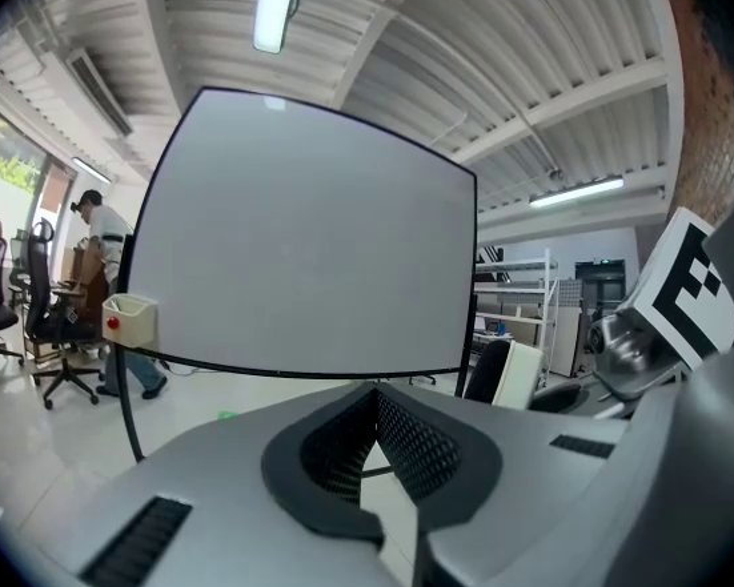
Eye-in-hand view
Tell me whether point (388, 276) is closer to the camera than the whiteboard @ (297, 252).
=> nope
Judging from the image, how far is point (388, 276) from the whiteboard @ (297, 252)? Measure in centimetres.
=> Straight line: 29.1 cm.
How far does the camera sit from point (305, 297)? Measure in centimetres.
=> That's 56.9 cm.
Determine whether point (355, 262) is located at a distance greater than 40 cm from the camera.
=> yep
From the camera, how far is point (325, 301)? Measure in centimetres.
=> Estimated at 58.8 cm.
